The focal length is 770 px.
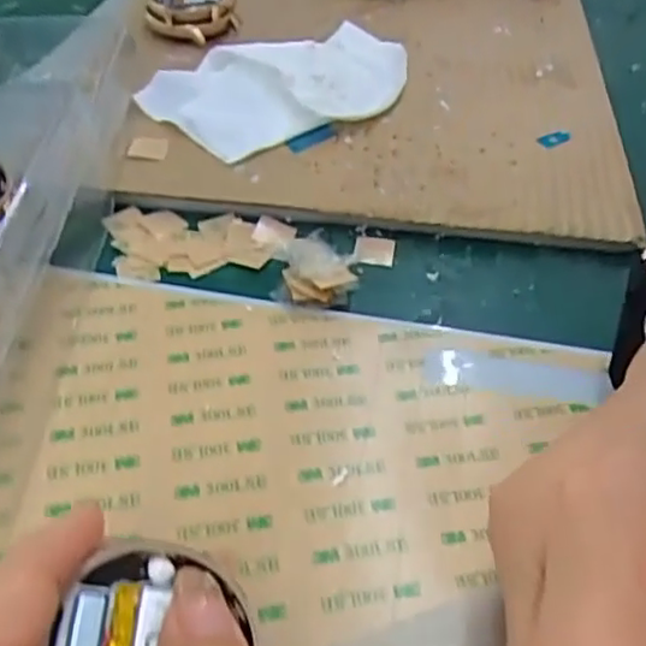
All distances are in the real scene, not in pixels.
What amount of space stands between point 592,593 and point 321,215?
20.1 cm

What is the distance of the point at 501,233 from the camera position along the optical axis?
30.3 cm

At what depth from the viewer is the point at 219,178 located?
315 millimetres

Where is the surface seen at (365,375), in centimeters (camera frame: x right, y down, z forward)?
(1.4, 1.8, 25.6)

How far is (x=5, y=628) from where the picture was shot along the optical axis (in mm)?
132

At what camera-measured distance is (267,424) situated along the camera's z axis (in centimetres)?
24.0

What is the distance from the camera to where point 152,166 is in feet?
1.04

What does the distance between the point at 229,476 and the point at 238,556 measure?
25 mm

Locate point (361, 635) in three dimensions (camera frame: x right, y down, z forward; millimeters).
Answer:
(10, 79, 195)

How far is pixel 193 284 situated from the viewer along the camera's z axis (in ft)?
0.93

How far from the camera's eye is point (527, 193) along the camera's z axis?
12.35 inches

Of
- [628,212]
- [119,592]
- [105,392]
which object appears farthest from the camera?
[628,212]

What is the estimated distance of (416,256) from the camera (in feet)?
0.99

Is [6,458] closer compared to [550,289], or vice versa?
[6,458]

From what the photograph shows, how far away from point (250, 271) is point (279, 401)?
6.3 centimetres

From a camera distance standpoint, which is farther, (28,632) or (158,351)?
(158,351)

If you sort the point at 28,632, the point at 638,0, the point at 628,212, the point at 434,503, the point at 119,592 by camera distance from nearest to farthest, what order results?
the point at 28,632
the point at 119,592
the point at 434,503
the point at 628,212
the point at 638,0

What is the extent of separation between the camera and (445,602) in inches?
7.89

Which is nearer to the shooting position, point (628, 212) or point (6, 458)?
point (6, 458)

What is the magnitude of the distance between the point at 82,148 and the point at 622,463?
232 mm

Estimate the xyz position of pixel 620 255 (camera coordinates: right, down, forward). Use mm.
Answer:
(117, -27, 301)

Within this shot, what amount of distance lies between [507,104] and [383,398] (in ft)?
0.60

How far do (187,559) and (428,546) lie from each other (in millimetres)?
75
